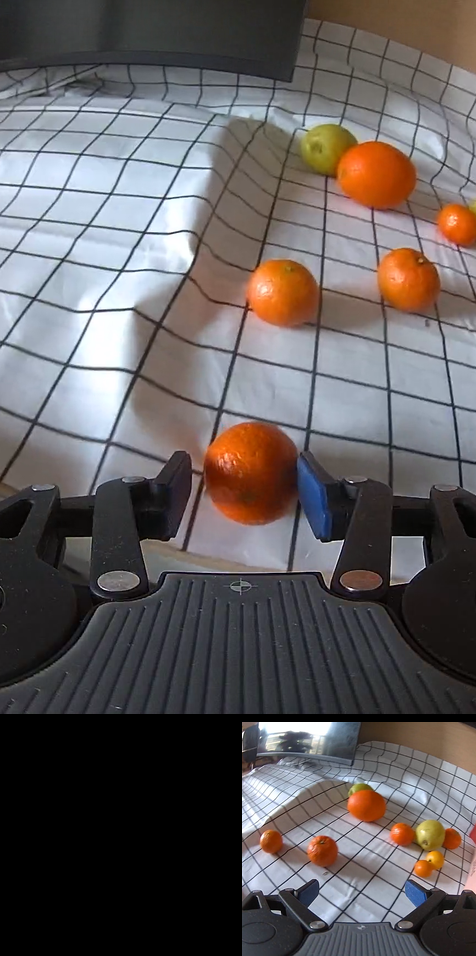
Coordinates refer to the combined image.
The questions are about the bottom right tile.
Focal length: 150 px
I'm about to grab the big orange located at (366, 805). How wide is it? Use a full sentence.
The width of the big orange located at (366, 805) is 8.2 cm.
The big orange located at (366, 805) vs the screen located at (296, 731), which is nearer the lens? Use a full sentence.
Looking at the big orange located at (366, 805) and the screen located at (296, 731), what sits nearer the lens is the big orange.
